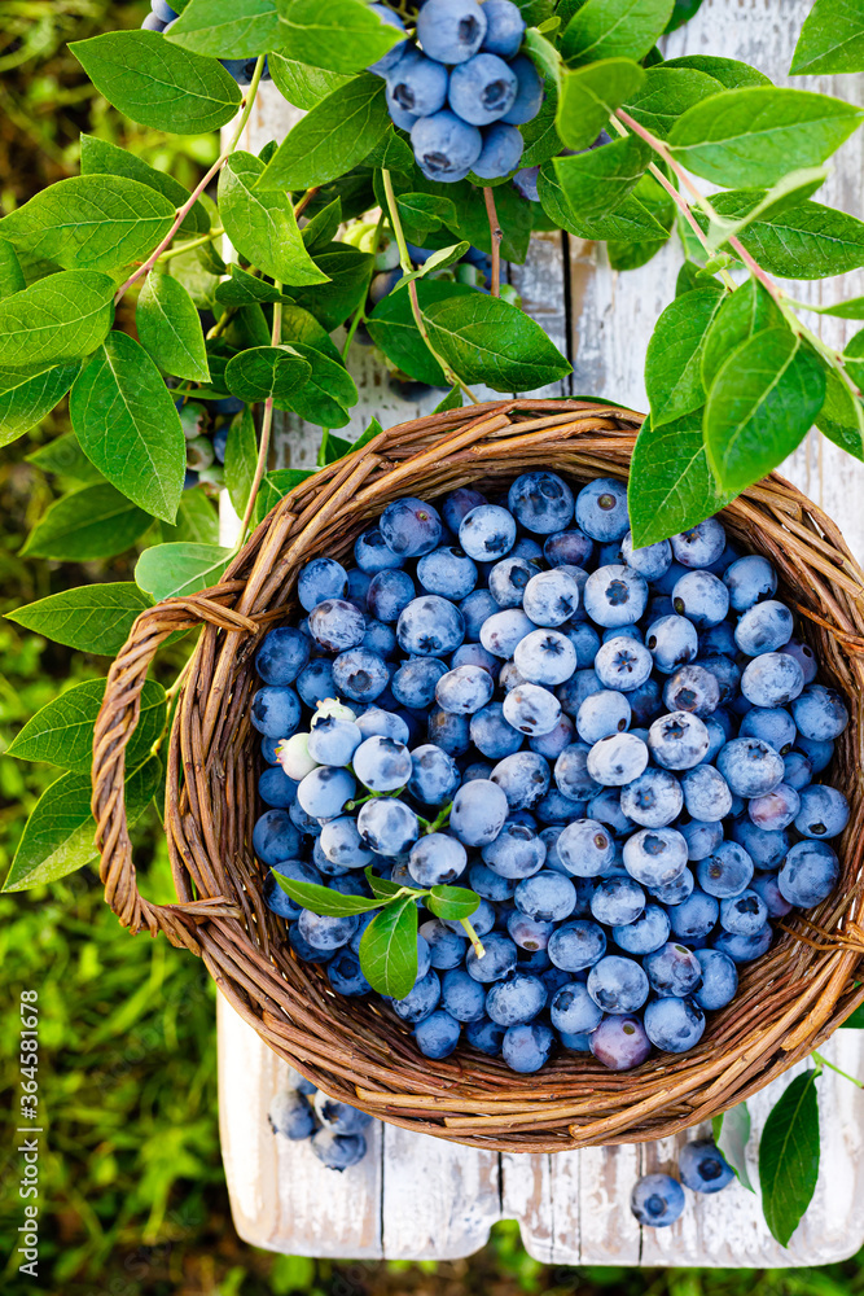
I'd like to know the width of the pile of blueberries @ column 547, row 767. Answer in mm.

166 mm

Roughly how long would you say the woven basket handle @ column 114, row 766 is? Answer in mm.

86 mm

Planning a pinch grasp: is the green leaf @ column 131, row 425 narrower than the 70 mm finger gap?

Yes

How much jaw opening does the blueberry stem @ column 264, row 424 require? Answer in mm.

3 mm

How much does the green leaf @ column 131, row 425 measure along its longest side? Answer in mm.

50 mm

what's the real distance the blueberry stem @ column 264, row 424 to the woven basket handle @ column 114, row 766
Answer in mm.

111 mm

